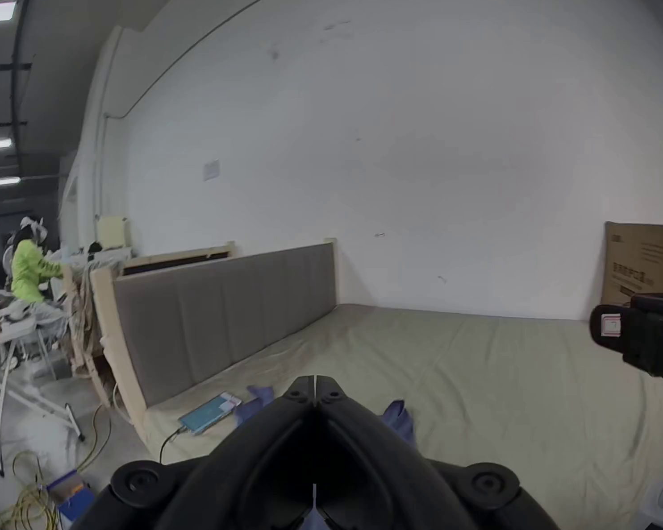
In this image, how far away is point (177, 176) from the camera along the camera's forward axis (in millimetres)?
2192

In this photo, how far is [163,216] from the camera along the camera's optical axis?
241.4 centimetres

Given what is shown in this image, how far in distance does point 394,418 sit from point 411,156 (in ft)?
3.912

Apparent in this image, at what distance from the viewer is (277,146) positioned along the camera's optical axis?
1572 millimetres

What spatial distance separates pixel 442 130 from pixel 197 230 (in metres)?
2.094

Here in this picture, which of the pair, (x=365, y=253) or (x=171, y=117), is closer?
(x=365, y=253)

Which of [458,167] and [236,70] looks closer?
[458,167]

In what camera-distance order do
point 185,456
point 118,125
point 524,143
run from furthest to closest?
1. point 118,125
2. point 524,143
3. point 185,456

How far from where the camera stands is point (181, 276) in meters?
0.612

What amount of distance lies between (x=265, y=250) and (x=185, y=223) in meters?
1.111

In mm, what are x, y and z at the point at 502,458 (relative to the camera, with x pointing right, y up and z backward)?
(345, -376, -326)

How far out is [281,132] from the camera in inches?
60.75

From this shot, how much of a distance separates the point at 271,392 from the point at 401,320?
2.434 ft

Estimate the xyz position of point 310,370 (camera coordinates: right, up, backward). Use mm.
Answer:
(-63, -330, -752)

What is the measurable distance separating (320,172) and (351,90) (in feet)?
1.805

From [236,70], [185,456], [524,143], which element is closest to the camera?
[185,456]

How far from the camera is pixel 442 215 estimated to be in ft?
3.922

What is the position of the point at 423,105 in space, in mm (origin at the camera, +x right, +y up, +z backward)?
(500, 842, -1127)

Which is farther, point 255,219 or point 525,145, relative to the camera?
point 255,219

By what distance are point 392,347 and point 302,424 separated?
869mm

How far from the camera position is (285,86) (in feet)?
4.833

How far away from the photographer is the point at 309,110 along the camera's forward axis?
1.426m

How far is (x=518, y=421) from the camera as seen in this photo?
0.413 m
